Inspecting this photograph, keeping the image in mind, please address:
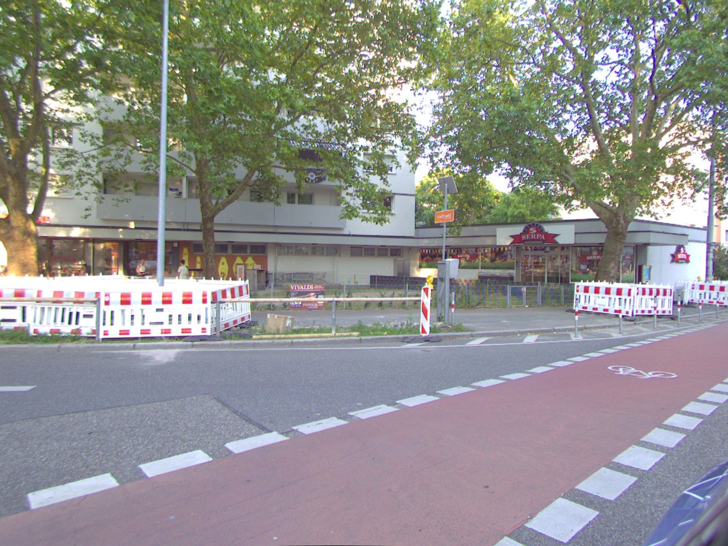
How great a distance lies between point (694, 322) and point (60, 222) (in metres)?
29.7

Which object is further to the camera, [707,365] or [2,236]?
[2,236]

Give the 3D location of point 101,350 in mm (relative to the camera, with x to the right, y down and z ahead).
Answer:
(-4801, 1359, 7978)

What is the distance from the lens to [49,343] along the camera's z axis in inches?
316

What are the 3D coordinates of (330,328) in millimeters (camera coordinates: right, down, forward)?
(-807, 1265, 10658)

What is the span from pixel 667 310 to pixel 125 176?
28.2 m

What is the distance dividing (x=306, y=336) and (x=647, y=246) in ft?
82.0

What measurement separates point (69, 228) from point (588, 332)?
24.8m

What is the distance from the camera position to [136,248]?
3173cm

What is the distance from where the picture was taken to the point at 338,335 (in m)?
9.81

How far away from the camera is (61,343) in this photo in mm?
8137

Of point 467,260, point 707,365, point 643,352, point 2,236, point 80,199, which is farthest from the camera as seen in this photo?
point 467,260

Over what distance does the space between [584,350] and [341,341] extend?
15.6ft

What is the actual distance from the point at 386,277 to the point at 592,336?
17.3 m

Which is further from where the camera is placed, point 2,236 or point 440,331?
point 2,236

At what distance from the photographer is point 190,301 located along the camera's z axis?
907 cm

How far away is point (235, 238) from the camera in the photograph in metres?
26.5

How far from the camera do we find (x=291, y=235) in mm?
27684

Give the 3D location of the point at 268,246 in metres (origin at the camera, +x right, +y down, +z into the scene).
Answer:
(-6.26, -1.66, 29.04)

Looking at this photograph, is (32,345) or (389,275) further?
(389,275)

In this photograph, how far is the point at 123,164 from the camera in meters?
25.5

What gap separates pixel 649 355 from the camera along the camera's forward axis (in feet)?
27.7

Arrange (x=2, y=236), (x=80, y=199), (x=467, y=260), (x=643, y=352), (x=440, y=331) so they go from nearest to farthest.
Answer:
(x=643, y=352) < (x=440, y=331) < (x=2, y=236) < (x=80, y=199) < (x=467, y=260)
